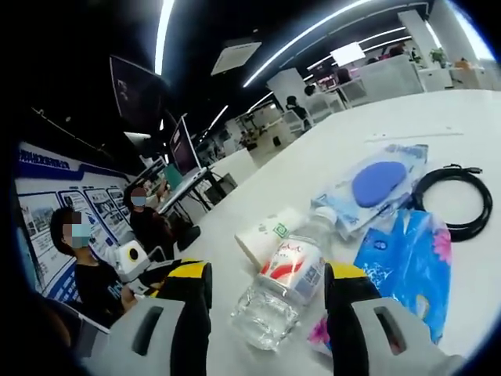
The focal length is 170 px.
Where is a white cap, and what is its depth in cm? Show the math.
Pixel: (326, 211)
Endpoints: (316, 207), (337, 218)
Span in the image = √((337 − 316)² + (218 − 207)²) = 24 px
Actual span ≈ 3.0 cm
Distance = focal length × actual span / span in the image = 170 × 3.0 / 24 = 21.2 cm
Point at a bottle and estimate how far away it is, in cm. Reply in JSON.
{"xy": [268, 309], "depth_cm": 11.9}
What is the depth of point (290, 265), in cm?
14.2
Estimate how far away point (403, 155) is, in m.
0.22
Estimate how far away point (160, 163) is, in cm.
381.1
